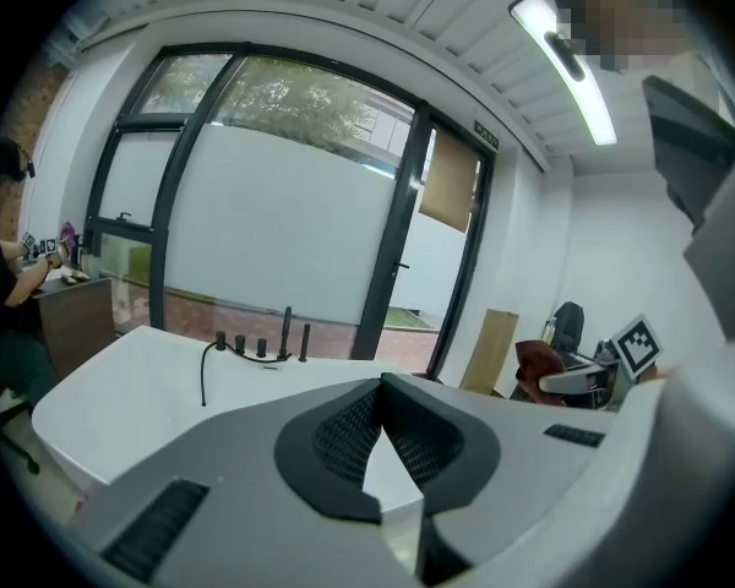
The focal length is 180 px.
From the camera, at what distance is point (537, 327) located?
1529 mm

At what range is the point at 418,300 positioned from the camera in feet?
5.22

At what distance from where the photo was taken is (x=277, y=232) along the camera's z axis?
111.1cm

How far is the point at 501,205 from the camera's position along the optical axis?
1.43 m

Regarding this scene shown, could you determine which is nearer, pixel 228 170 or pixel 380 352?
pixel 228 170

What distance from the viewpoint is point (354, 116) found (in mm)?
1056

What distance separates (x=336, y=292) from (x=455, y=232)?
1208 millimetres

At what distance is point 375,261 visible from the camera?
1.39 meters

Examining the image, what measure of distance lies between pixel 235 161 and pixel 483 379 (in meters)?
2.73

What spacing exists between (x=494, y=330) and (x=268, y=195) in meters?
2.13

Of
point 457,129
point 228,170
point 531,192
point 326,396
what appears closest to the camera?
point 326,396

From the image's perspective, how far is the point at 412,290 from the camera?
1.54 metres

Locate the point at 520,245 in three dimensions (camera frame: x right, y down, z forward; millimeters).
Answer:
(1504, -472, 1464)

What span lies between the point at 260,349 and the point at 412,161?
162.8 cm

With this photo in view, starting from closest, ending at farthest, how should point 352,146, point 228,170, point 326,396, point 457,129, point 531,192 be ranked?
point 326,396 < point 228,170 < point 352,146 < point 457,129 < point 531,192

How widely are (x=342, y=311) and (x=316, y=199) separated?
826 mm

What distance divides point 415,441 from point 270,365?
84.9cm

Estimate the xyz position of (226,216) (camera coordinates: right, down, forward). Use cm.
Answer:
(-90.6, -48.4, 96.9)

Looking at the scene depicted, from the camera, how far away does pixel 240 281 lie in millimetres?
1100

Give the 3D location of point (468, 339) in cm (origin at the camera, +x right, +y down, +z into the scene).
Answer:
(93.4, 43.6, 156.1)

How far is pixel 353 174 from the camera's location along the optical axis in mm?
1175

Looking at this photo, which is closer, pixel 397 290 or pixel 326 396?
pixel 326 396

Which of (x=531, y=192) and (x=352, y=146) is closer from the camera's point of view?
(x=352, y=146)
